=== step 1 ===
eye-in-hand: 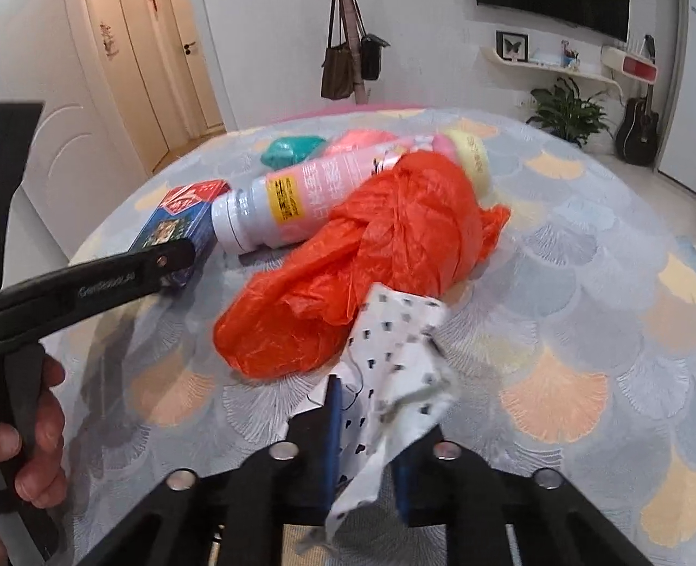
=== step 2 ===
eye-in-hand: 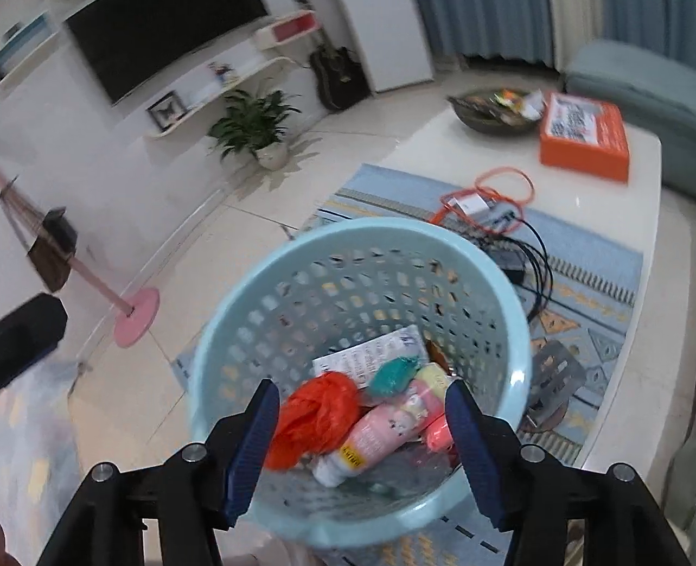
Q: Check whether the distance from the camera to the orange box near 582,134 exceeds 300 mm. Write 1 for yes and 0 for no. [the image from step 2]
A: 1
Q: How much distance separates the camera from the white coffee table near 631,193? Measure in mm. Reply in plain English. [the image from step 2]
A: It's about 522 mm away.
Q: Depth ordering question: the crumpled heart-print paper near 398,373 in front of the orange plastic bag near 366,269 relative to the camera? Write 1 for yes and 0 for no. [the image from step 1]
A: 1
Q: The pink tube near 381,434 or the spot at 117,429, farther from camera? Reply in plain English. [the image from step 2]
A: The spot at 117,429 sits farther back.
